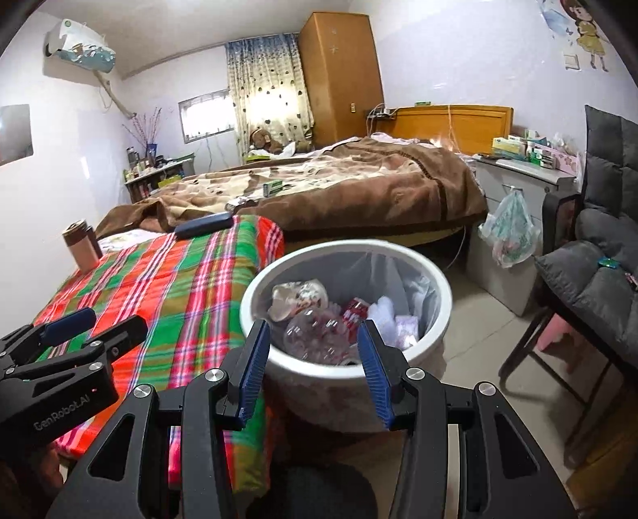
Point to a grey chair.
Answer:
(601,260)

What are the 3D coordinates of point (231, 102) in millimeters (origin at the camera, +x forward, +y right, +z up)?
(2267, -959, 1762)

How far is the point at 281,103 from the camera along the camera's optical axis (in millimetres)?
2430

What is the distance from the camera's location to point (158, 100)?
1993 mm

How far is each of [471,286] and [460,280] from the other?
2.64 inches

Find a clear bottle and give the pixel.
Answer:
(313, 335)

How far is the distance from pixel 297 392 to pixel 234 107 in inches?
113.47

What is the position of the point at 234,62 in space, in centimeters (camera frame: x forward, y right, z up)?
(203.7, -91.8, 221.7)

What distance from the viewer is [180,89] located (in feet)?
6.689

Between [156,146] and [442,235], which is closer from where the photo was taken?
[442,235]

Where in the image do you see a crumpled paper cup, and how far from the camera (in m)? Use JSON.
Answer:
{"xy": [297, 297], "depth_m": 0.318}

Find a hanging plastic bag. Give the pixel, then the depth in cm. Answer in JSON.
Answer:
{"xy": [510, 227], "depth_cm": 69.1}

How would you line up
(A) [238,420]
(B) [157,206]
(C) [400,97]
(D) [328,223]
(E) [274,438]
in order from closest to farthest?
(A) [238,420], (E) [274,438], (D) [328,223], (B) [157,206], (C) [400,97]

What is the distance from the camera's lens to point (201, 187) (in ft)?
3.937

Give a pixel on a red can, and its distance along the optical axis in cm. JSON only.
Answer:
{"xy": [354, 311], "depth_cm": 34.9}

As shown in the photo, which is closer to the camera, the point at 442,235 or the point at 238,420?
the point at 238,420

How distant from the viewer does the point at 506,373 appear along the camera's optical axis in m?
0.563

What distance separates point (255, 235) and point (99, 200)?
203.2cm

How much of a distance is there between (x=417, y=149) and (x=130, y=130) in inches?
115.91

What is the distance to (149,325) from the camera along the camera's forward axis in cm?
26.2

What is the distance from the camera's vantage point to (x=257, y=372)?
0.090 m

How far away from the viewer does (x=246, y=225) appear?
1.732ft
